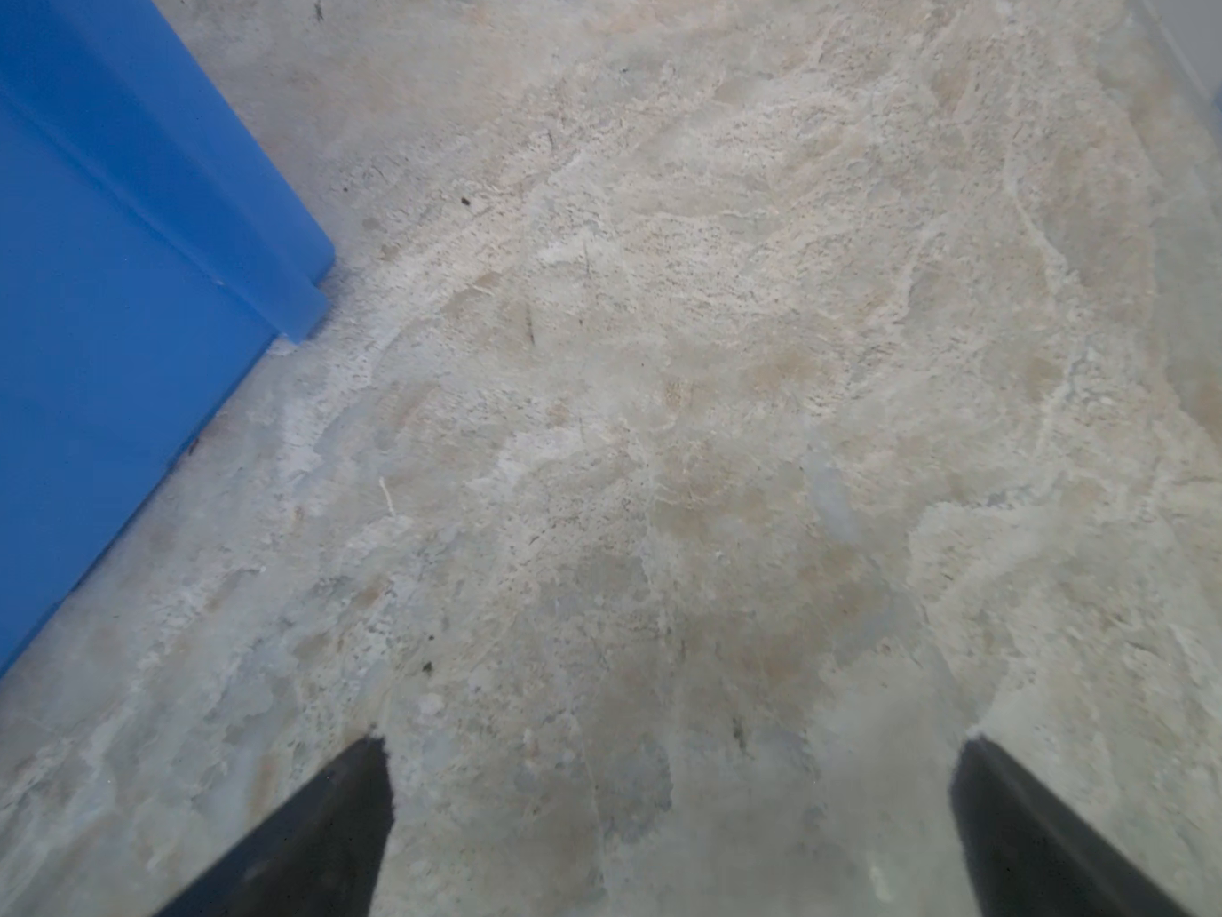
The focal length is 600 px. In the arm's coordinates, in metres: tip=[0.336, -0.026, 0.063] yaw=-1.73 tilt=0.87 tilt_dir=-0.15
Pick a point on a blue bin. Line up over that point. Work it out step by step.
Blue bin: pixel (99, 252)
Spot straight below the gripper: (674, 748)
Gap right in the picture ≈ -0.120 m
Gap up in the picture ≈ 0.092 m
Picture right, in the arm's axes = (cos(yaw), sin(yaw)) = (cos(-1.73), sin(-1.73)) = (-0.159, -0.987)
Picture up, in the arm's axes = (-sin(yaw), cos(yaw)) = (0.987, -0.159)
Move = gap right × picture right + gap up × picture up = -0.120 × (-0.159, -0.987) + 0.092 × (0.987, -0.159) = (0.110, 0.104) m
Target = tip + move = (0.336, -0.026) + (0.110, 0.104) = (0.446, 0.078) m
Distance to move = √(0.110² + 0.104²) = 0.151 m
Already lined up (within 0.02 m)? 0.151 ≥ 0.02, so no
